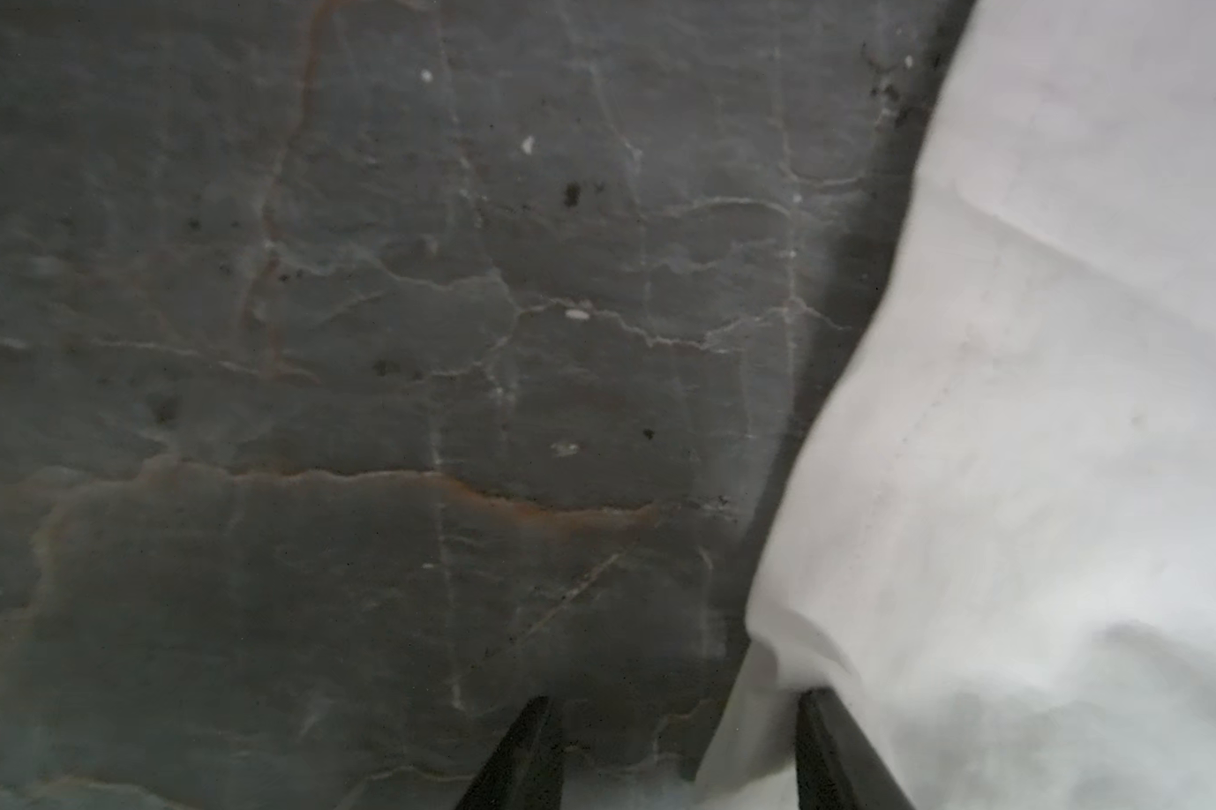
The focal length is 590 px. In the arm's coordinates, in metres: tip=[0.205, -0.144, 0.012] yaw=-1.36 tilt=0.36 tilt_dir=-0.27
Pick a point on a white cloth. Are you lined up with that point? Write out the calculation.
White cloth: at (1144, 569)
Going straight down, the gripper lands at: (668, 725)
Error right in the image ≈ 0.081 m
Error up in the image ≈ 0.023 m
Image right, in the arm's axes = (cos(yaw), sin(yaw)) = (cos(-1.36), sin(-1.36)) = (0.209, -0.978)
Image up, in the arm's axes = (-sin(yaw), cos(yaw)) = (0.978, 0.209)
Move = error right × image right + error up × image up = 0.081 × (0.209, -0.978) + 0.023 × (0.978, 0.209) = (0.039, -0.074) m
New position = tip + move = (0.205, -0.144) + (0.039, -0.074) = (0.244, -0.218) m
Distance to move = √(0.039² + (-0.074)²) = 0.084 m
Lined up (within 0.02 m)? 0.084 ≥ 0.02, so no
